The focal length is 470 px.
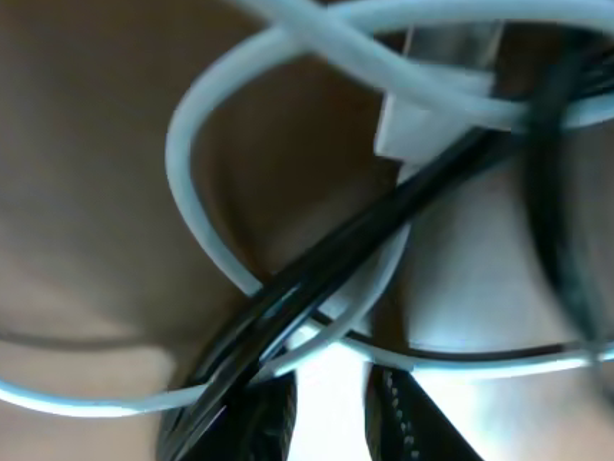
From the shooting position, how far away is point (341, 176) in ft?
0.243

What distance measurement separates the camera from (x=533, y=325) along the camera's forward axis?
0.086 m

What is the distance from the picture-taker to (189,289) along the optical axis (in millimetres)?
81

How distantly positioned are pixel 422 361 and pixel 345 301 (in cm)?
2.0

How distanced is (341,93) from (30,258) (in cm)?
5.9

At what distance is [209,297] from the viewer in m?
0.082

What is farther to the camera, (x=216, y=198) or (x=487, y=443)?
(x=487, y=443)

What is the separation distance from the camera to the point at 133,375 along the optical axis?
9.1cm

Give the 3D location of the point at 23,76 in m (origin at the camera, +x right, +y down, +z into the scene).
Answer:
(-0.040, -0.022, 0.067)

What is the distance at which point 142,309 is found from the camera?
3.29 inches

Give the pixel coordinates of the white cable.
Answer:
[188,143]

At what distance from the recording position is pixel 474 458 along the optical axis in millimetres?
60

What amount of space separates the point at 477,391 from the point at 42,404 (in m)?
0.087

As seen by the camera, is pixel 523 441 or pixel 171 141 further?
pixel 523 441

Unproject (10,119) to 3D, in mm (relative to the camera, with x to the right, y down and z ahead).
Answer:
(-43, -16, 70)

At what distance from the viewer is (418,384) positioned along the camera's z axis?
9.1 centimetres

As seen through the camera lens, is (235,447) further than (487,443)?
No
